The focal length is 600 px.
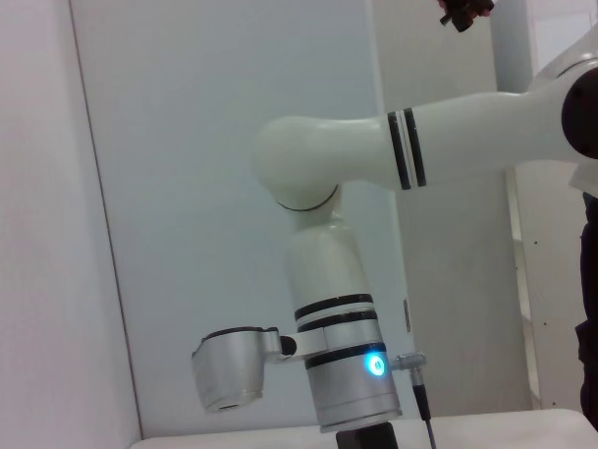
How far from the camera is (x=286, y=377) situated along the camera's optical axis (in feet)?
2.60

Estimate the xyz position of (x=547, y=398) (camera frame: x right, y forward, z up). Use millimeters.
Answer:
(677, 1652, -475)

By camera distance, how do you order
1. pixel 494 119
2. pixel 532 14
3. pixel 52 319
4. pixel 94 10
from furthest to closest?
pixel 532 14, pixel 94 10, pixel 52 319, pixel 494 119

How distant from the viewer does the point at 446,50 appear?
5.281 ft

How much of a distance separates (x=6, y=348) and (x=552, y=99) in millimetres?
529

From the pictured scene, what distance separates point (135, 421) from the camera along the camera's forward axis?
811 millimetres

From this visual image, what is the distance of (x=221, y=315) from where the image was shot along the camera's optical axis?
78.7 cm

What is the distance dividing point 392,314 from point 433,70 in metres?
1.04

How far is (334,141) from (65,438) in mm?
441

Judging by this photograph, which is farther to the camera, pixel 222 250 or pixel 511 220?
pixel 511 220

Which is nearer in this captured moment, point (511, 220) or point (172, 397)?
point (172, 397)

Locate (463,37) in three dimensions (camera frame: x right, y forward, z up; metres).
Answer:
(0.436, 1.600, 0.495)

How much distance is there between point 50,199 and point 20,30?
0.19 meters

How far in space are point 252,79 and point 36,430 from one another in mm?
462

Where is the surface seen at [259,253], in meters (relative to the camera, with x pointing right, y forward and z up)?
(-0.051, 0.769, -0.038)

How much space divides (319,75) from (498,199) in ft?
3.43

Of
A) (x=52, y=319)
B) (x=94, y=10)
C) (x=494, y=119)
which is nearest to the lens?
(x=494, y=119)

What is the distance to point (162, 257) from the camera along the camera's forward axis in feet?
2.57

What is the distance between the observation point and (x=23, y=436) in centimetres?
58.5

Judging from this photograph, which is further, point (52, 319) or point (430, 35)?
point (430, 35)

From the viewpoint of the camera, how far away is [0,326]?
0.57 meters

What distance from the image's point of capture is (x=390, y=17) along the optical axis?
1619mm

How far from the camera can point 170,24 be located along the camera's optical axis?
2.471 feet
